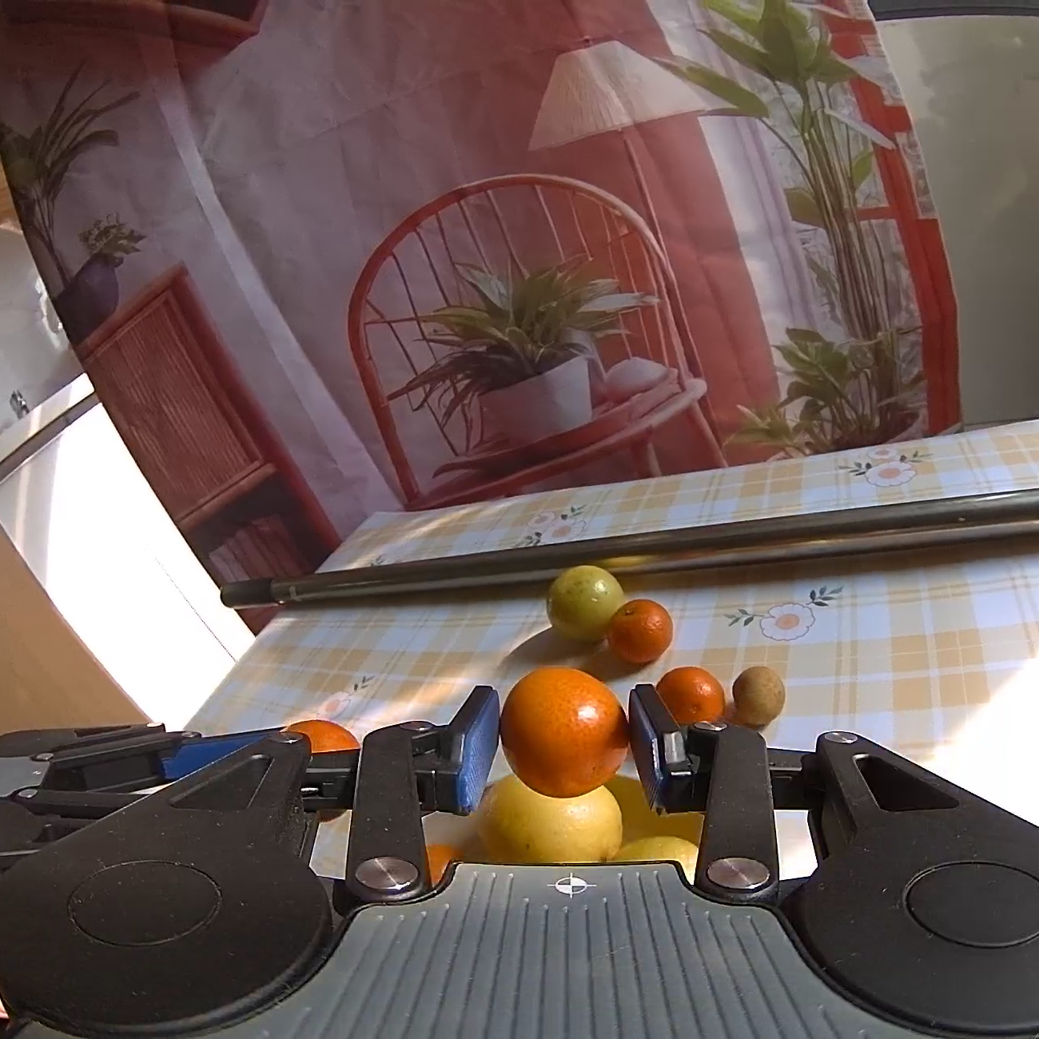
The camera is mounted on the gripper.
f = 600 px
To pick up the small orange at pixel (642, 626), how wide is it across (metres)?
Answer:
~0.035 metres
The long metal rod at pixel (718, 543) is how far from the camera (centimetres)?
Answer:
~36.5 centimetres
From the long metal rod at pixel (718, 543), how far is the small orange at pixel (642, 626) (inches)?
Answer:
~3.2 inches
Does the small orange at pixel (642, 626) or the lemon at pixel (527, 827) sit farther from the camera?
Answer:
The small orange
